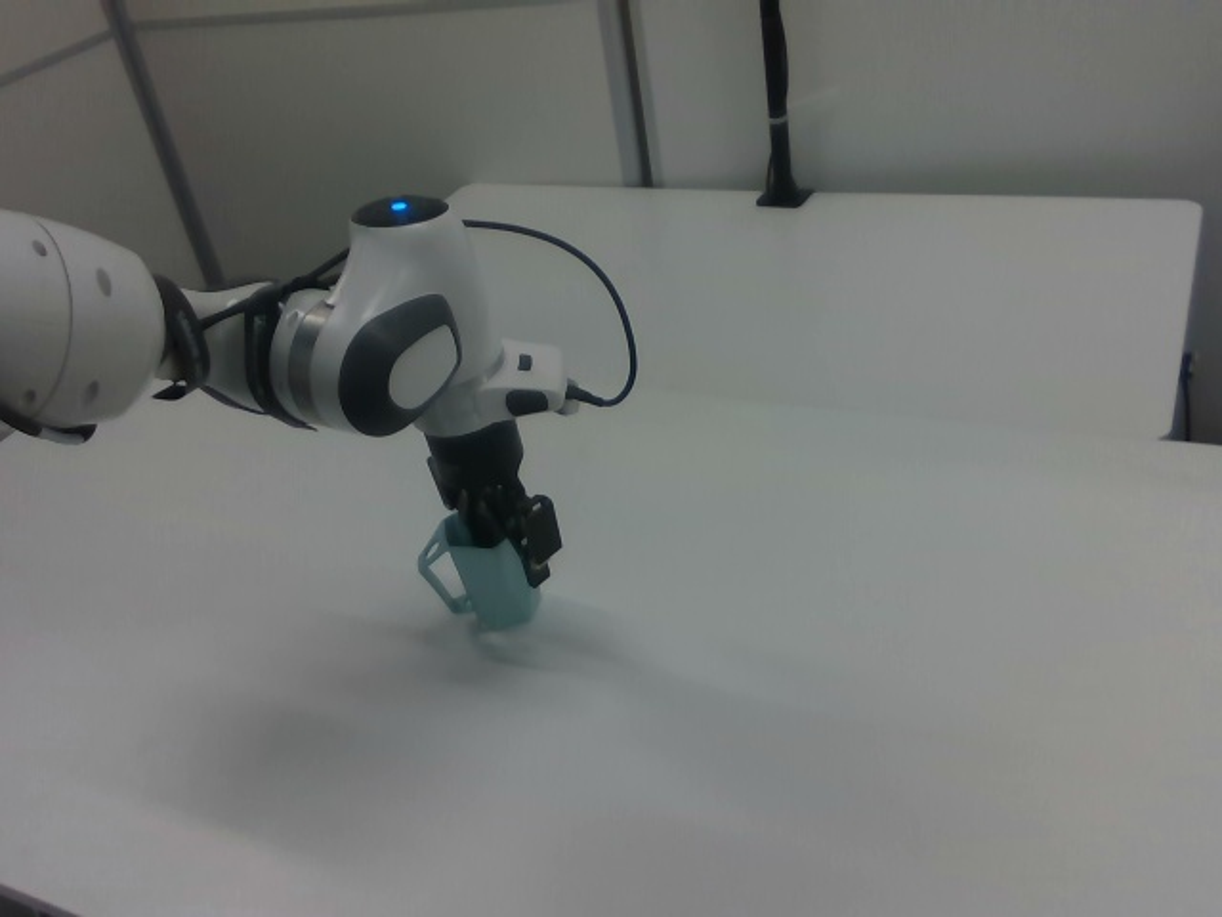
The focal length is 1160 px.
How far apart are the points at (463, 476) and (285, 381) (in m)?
0.19
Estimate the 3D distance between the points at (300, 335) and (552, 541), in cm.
29.0
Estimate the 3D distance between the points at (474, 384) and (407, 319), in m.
0.10
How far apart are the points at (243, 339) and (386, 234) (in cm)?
12.3
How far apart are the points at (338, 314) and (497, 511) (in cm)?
25.0
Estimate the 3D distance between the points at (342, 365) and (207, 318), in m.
0.11
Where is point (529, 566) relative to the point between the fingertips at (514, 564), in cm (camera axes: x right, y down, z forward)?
1.7, -0.2, -4.5
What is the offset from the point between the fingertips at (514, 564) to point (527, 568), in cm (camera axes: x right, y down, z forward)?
1.5, -0.1, -4.6
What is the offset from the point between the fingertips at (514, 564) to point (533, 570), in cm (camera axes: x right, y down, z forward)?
2.0, 0.1, -4.4
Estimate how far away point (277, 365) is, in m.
0.78
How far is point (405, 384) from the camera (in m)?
0.78
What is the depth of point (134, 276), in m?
0.60
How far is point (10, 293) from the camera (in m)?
0.54
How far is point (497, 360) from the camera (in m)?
0.88
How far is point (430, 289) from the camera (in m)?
0.81
